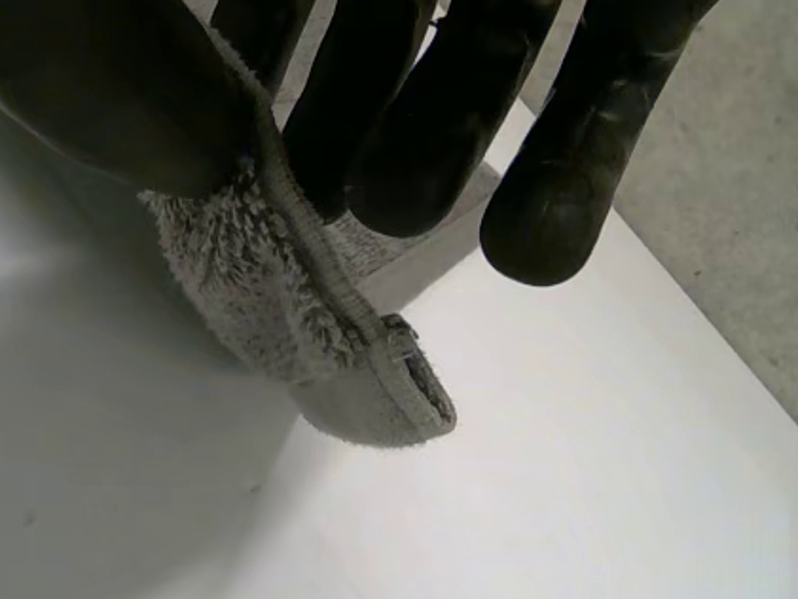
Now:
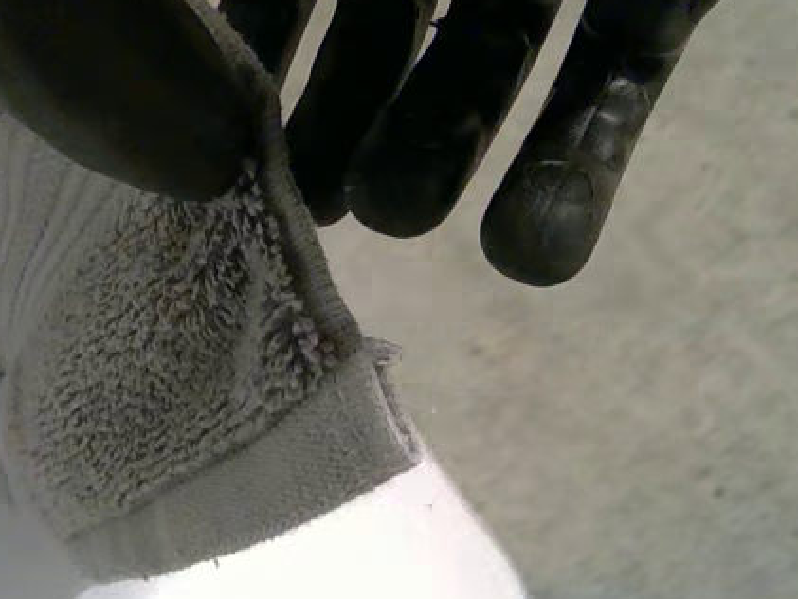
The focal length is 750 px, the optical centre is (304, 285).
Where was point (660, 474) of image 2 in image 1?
out of view
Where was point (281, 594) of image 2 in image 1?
[664, 495]
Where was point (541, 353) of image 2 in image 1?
out of view
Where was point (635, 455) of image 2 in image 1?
out of view
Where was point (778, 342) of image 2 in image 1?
out of view
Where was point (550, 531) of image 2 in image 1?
out of view
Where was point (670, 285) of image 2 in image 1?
out of view
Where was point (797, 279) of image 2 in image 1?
out of view
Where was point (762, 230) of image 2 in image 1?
out of view
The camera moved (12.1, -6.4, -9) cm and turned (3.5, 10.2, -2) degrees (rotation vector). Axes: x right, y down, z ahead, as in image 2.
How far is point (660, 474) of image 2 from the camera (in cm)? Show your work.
In image 1: out of view, so can't triangulate
Depth by eye ≈ 70.0 cm
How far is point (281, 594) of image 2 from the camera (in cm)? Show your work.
In image 1: (664, 495)
Lens distortion: small
Corrected for the turn = (664, 495) rotated by (-3.5, -10.2, 2) degrees = (508, 540)
Disparity in x = 508 − 281 = 227 px
Pixels from centre = 508 − 304 = 204 px
Depth = (focal length × move right − pixels from centre × move ahead) / disparity = (750 × 12.1 − 204 × (-9)) / 227 = (9075 − (-1836)) / 227 = 10911 / 227 = 48.1 cm
